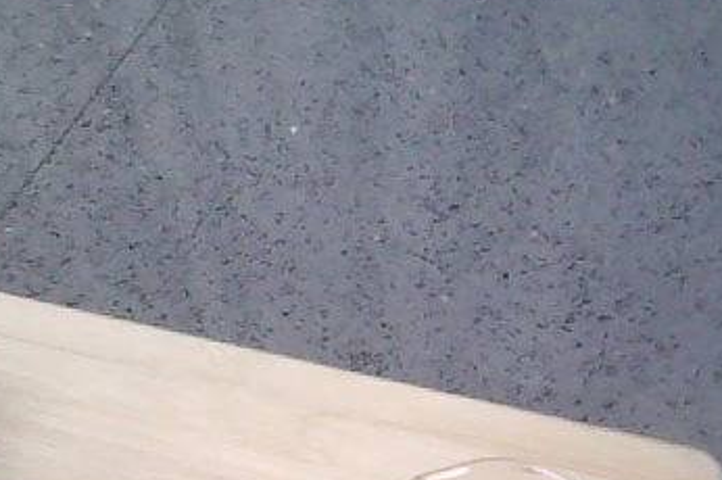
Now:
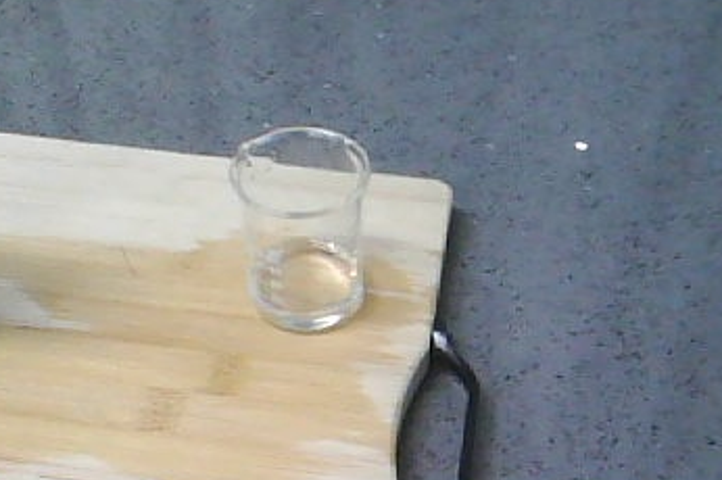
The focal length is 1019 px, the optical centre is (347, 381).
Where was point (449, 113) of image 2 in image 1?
[711, 296]
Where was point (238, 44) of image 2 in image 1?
[414, 156]
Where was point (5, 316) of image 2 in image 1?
out of view
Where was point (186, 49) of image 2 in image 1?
[343, 160]
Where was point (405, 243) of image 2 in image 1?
out of view
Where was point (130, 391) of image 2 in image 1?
out of view
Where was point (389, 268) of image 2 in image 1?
out of view
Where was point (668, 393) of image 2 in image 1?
out of view
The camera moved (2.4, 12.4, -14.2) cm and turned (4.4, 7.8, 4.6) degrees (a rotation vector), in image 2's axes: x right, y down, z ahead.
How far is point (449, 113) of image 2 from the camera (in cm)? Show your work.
Same point in image 1: (711, 296)
Lens distortion: small
With the camera's turn undone = (711, 296) rotated by (-4.4, -7.8, -4.6) degrees = (555, 354)
Shift in y = 354 − 113 = 241 px
Pixels from centre = 354 − 381 = -27 px
Depth = (focal length × move down − pixels from centre × move ahead) / shift = (1019 × 12.4 − (-27) × (-14.2)) / 241 = (12635.6 − 383.4) / 241 = 12252.2 / 241 = 50.8 cm
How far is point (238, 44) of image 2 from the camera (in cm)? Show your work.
Same point in image 1: (414, 156)
Lens distortion: small
With the camera's turn undone = (414, 156) rotated by (-4.4, -7.8, -4.6) degrees = (260, 238)
Shift in y = 238 − 44 = 194 px
Pixels from centre = 238 − 381 = -143 px
Depth = (focal length × move down − pixels from centre × move ahead) / shift = (1019 × 12.4 − (-143) × (-14.2)) / 194 = (12635.6 − 2030.6) / 194 = 10605 / 194 = 54.7 cm
